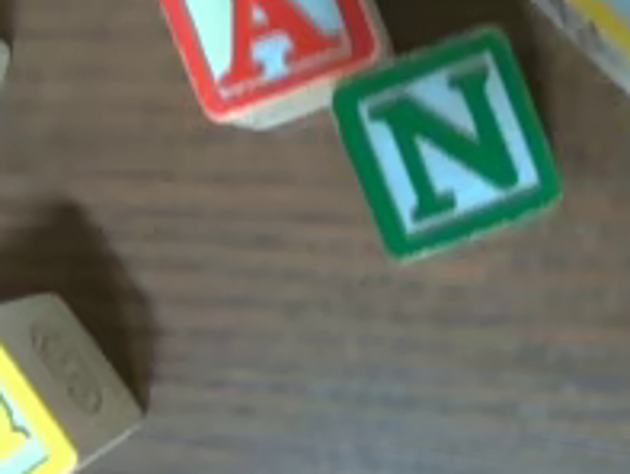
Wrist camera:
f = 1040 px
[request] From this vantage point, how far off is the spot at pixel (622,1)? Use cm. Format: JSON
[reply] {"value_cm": 15.5}
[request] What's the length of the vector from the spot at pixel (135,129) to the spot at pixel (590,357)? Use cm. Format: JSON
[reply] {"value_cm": 9.5}
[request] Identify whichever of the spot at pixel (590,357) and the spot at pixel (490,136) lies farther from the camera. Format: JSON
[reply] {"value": "spot at pixel (590,357)"}
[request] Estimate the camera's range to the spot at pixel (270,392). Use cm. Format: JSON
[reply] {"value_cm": 20.1}
